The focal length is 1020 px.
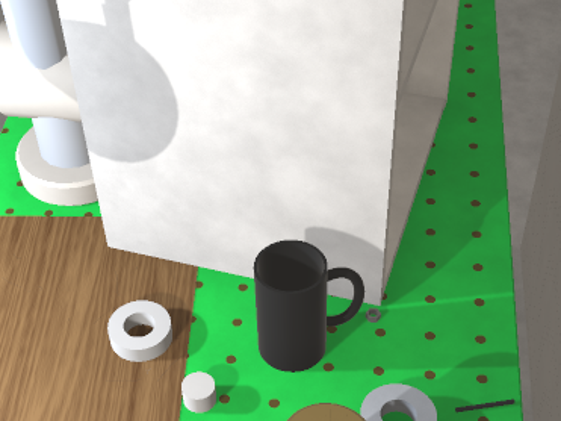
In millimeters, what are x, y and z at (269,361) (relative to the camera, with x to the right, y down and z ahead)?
(-10, 145, 980)

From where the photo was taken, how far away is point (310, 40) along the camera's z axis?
33.03 inches

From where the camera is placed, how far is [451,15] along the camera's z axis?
45.97 inches

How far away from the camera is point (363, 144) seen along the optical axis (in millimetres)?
898

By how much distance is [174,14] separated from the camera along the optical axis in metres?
0.86

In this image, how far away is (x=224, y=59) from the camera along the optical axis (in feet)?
2.88

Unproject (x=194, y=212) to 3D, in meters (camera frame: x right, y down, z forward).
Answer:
(-0.086, 0.002, 1.023)

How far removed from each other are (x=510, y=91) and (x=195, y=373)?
146.7cm

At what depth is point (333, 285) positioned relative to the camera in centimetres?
103.6

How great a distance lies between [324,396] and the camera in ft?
3.15

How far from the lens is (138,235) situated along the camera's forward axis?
107.5 centimetres

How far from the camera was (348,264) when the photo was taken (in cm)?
100.8

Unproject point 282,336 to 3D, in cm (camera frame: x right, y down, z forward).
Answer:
(0.2, 11.7, 94.4)
